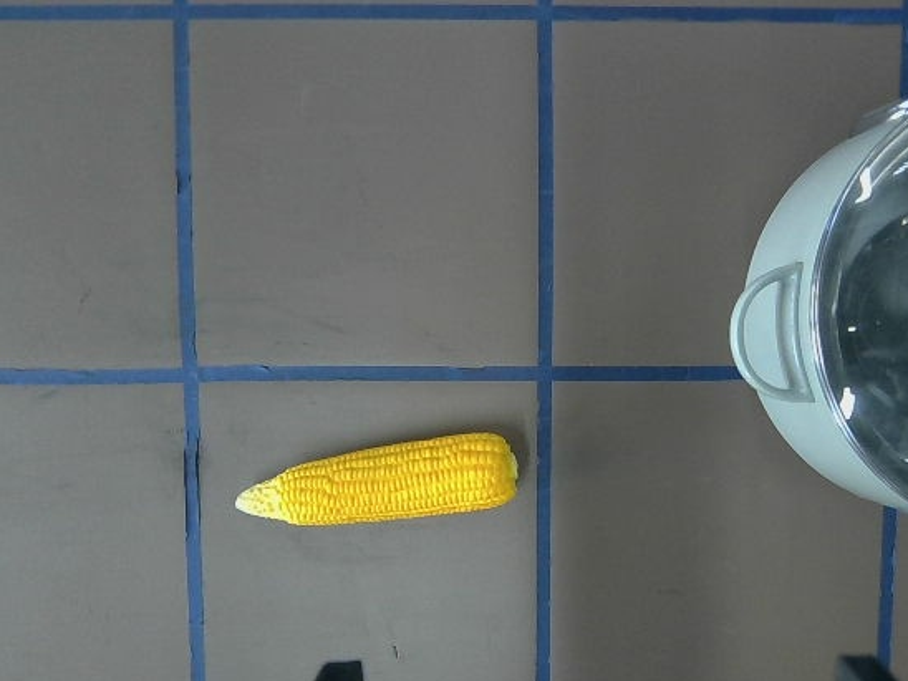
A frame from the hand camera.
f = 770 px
The estimated length of the corn is 7.3 inches.
Edge to edge, the corn spans 1.7 inches.
From where the picture was taken, the corn is about 18.7 inches away.
